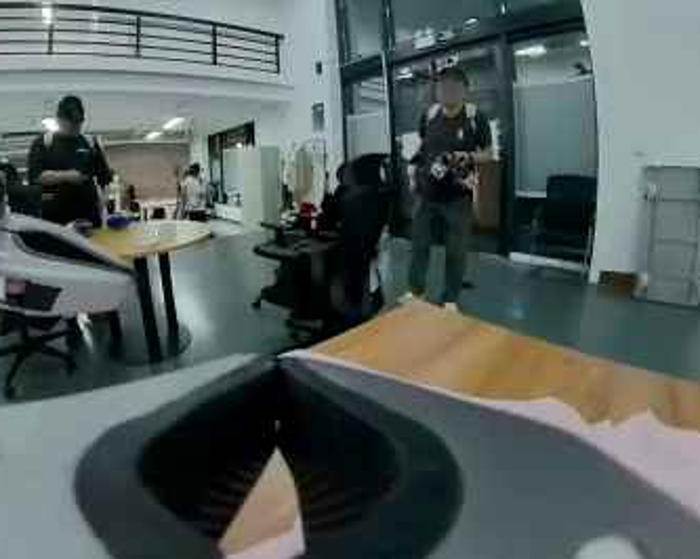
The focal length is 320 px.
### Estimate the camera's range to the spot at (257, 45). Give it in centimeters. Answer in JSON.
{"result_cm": 437.1}

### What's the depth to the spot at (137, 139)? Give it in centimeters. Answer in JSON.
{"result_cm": 528.7}

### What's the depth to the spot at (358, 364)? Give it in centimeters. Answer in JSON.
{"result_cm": 58.6}

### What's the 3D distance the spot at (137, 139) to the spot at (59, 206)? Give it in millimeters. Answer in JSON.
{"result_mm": 5293}

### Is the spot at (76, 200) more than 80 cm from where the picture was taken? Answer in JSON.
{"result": true}

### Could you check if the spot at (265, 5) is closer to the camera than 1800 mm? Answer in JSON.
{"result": false}

